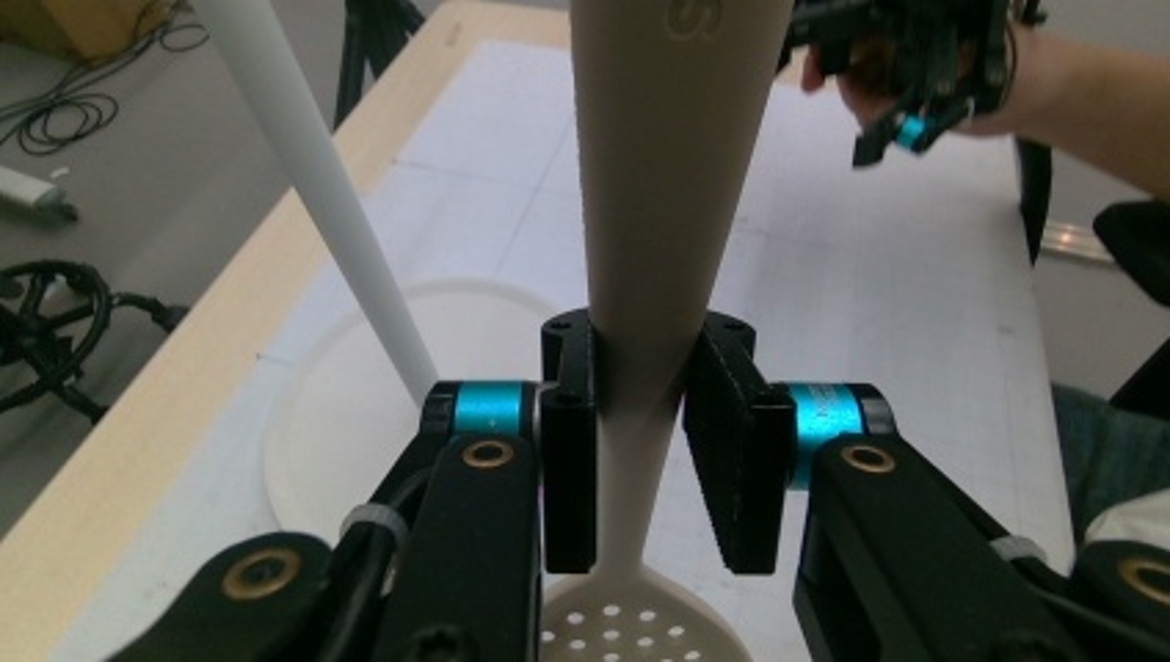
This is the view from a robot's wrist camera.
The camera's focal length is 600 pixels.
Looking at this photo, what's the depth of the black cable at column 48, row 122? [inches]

61.8

